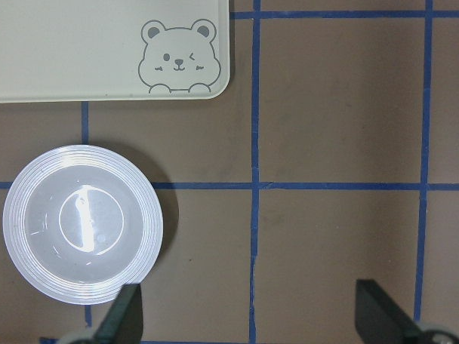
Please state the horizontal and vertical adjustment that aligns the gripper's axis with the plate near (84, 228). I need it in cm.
To line the gripper up with the plate near (84, 228) in its own frame, it should move 21.0 cm left and 7.6 cm down.

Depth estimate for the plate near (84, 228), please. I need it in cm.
About 50.8 cm from the camera.

